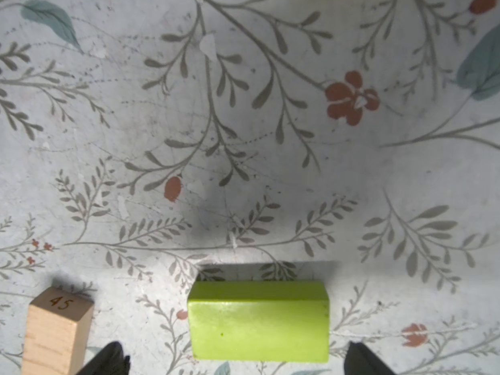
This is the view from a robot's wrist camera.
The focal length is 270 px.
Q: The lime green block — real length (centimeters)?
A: 6.1
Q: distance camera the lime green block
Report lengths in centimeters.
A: 11.7
